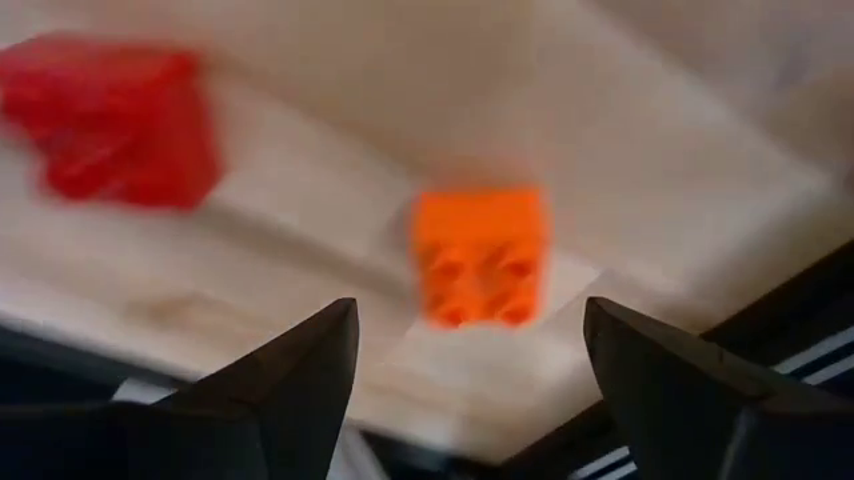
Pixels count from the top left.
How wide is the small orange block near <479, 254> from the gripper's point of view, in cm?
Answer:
roughly 3.4 centimetres
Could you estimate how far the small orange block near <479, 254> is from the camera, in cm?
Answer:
roughly 11.0 centimetres
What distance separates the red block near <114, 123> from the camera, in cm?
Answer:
roughly 8.8 centimetres
